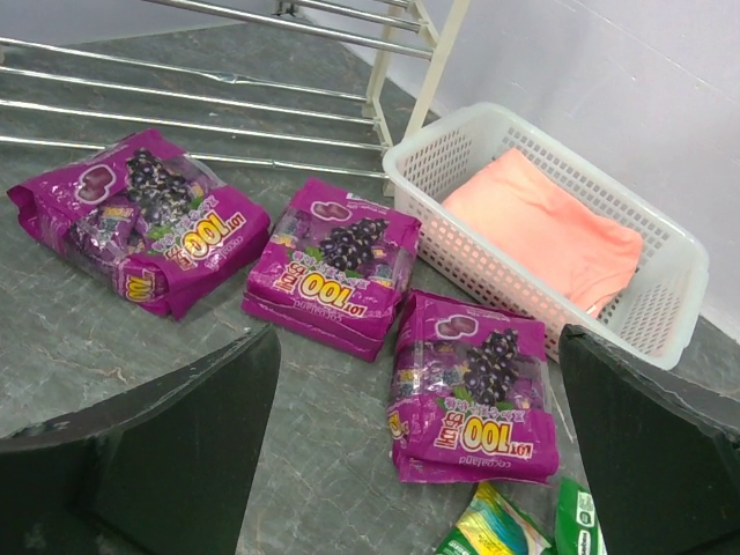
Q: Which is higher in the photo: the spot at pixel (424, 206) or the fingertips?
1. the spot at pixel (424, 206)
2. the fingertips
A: 1. the spot at pixel (424, 206)
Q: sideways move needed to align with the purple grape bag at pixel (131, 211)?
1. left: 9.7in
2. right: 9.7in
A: 1. left: 9.7in
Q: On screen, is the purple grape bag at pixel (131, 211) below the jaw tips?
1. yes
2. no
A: 2. no
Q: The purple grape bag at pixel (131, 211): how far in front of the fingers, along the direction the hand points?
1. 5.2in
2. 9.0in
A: 2. 9.0in
